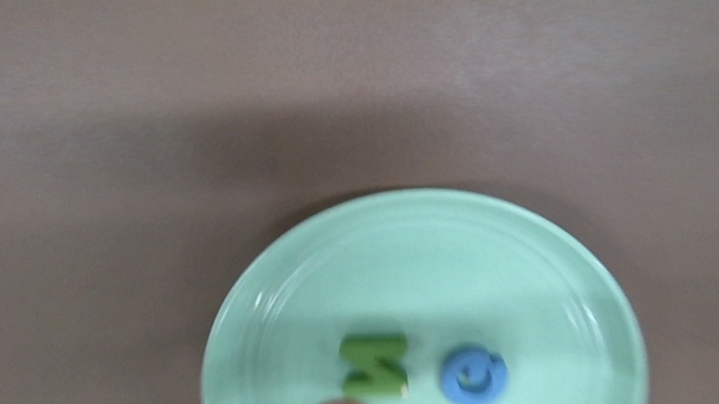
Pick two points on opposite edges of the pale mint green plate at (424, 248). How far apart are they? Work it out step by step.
True span ≈ 19.4 cm
Edges: (202, 375), (647, 375)
Span in the image = 647 - 202 = 445 px
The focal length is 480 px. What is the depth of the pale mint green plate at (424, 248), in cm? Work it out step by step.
Distance from the camera = focal length * true span / span in the image = 480 * 19.4 / 445 = 20.9 cm
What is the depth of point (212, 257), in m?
0.22
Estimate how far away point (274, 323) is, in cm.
22.3
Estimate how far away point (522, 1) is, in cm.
18.9
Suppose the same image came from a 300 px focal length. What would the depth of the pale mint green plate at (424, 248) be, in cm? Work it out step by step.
Distance from the camera = focal length * true span / span in the image = 300 * 19.4 / 445 = 13.1 cm
